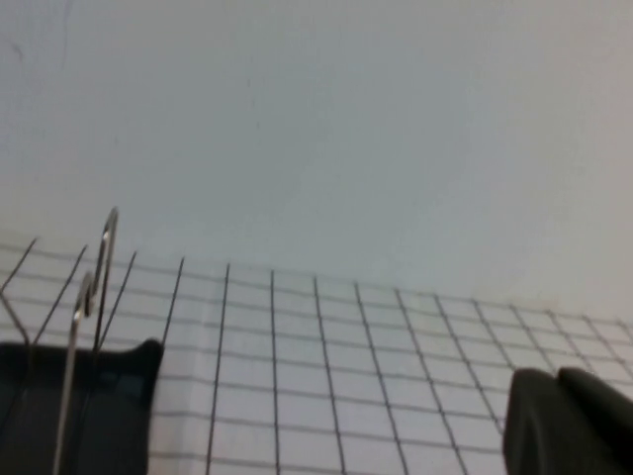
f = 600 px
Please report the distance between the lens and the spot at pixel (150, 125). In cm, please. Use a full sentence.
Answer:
The camera sees the spot at pixel (150, 125) at a depth of 57.1 centimetres.
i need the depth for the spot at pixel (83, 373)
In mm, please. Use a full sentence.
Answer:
In this image, the depth of the spot at pixel (83, 373) is roughly 465 millimetres.
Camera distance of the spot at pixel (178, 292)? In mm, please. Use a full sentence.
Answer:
The spot at pixel (178, 292) lies at roughly 590 millimetres from the camera.
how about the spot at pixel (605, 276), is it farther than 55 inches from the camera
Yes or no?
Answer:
No.
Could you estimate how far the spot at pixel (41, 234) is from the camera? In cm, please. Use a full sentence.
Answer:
The estimated depth of the spot at pixel (41, 234) from the camera is 61.8 centimetres.
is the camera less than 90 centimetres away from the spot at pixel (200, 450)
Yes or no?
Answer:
Yes.
